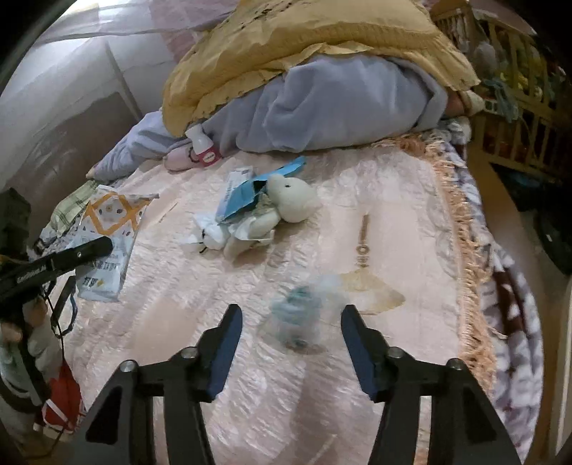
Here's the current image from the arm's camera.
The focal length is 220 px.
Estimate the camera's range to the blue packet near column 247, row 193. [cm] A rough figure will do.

22

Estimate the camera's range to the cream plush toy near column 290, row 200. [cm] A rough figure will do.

22

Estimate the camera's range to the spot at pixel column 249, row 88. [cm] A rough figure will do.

30

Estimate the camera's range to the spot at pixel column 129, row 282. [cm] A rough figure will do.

30

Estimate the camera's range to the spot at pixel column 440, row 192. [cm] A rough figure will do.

18

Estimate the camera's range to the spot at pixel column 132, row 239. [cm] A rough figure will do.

17

